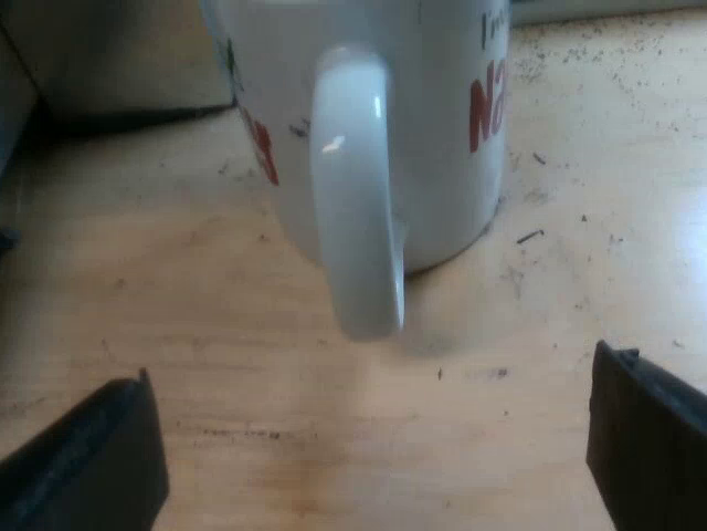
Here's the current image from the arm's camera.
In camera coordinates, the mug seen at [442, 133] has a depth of 7.0 inches.
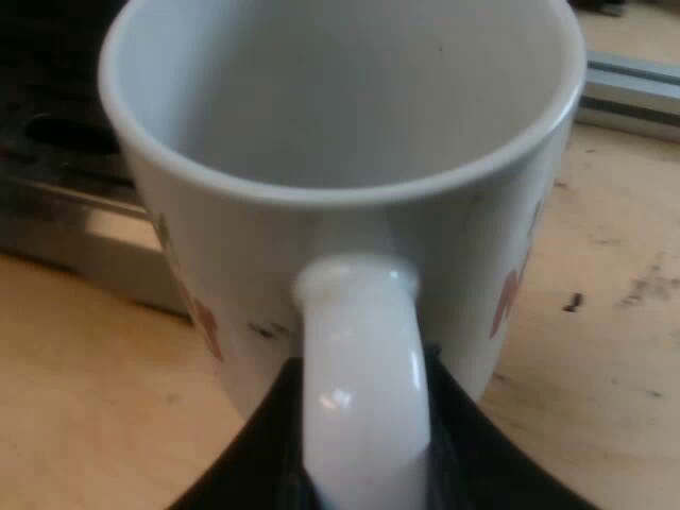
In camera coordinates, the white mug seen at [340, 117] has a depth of 6.5 inches.
